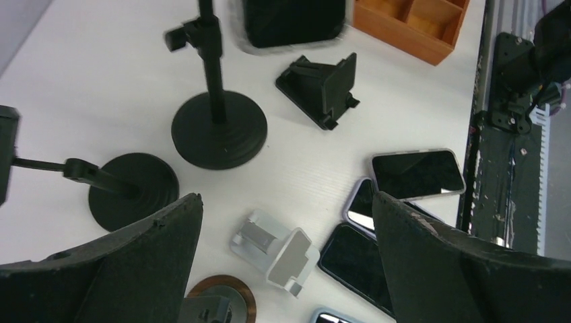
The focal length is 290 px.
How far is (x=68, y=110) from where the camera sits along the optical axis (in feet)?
1.346

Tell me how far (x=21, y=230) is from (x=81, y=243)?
7.3cm

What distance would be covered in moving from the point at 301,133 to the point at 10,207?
1.301ft

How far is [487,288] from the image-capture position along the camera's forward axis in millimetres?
63

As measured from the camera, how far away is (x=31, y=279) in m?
0.051

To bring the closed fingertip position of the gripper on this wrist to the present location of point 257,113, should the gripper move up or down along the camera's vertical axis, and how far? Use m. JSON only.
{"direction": "up", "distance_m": 0.080}

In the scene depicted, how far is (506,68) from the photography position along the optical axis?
1.659 ft

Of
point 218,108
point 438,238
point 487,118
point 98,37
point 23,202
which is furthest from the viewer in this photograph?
point 487,118

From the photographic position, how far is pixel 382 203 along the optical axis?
13.2 centimetres

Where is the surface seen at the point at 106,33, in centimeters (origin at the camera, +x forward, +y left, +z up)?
(44.8, 28.5, 20.1)

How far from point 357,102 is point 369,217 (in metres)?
0.175

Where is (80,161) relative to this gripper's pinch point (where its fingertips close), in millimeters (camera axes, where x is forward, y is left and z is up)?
(104, 182, 20)

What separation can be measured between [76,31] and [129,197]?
282 mm

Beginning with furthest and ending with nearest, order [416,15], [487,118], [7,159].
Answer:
1. [416,15]
2. [487,118]
3. [7,159]

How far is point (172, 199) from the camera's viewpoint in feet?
1.280

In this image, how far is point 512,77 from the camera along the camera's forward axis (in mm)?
492

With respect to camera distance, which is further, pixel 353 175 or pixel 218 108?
pixel 353 175

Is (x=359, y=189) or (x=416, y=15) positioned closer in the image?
(x=359, y=189)

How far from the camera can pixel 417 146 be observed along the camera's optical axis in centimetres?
47.0

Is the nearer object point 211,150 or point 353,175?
point 211,150

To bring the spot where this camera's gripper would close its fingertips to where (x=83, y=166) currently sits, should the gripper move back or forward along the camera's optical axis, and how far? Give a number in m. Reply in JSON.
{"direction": "forward", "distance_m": 0.105}

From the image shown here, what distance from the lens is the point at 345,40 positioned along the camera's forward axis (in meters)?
0.501

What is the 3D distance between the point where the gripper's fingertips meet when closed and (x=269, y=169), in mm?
279

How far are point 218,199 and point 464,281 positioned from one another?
1.202 ft

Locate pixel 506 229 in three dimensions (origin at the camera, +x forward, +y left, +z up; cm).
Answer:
(45.2, -33.9, -10.5)

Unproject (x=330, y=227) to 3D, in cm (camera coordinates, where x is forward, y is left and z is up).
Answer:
(41.8, -5.9, -9.4)

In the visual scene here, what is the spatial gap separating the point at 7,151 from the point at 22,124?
268mm
